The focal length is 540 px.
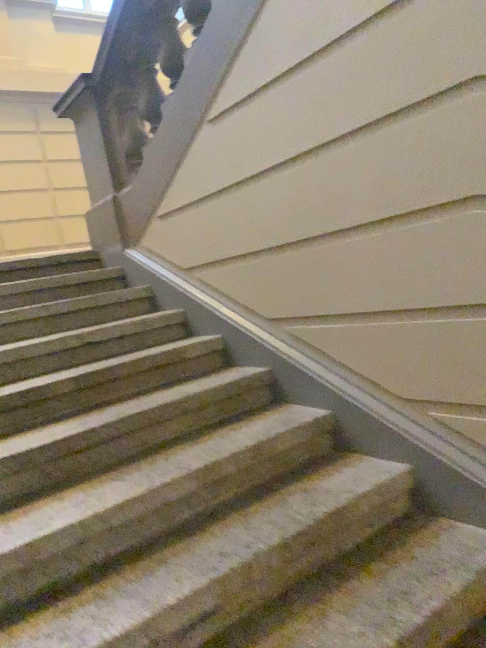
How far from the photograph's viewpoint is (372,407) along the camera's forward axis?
190 cm

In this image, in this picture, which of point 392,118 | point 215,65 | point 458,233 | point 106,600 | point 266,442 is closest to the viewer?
point 106,600

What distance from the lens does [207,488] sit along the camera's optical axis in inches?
67.0

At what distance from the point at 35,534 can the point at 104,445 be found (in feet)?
1.46

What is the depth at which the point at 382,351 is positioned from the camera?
1.87 m

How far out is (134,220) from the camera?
3225 mm

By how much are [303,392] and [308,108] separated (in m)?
1.08

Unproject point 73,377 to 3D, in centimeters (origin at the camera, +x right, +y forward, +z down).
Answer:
(-68, 219, 24)

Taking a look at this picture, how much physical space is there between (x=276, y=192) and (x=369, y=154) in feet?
1.64

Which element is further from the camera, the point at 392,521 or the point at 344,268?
the point at 344,268

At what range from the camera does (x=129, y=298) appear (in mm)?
3004

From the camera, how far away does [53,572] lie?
141 cm

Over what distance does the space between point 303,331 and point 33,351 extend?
3.97ft

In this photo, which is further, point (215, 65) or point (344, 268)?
point (215, 65)

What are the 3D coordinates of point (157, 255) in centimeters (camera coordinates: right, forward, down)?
(-49, 311, -35)

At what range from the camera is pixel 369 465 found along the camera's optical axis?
1854 millimetres

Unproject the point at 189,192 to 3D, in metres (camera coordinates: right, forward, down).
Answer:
(-0.26, 2.70, -0.62)

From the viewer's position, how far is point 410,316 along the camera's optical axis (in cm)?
175

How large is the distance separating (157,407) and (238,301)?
0.74 m

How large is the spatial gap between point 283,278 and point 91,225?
1.87 m

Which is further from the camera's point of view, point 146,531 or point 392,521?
point 392,521

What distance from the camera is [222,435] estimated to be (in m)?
2.01

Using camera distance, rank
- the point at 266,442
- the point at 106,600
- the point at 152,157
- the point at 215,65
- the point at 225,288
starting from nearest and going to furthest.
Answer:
1. the point at 106,600
2. the point at 266,442
3. the point at 215,65
4. the point at 225,288
5. the point at 152,157
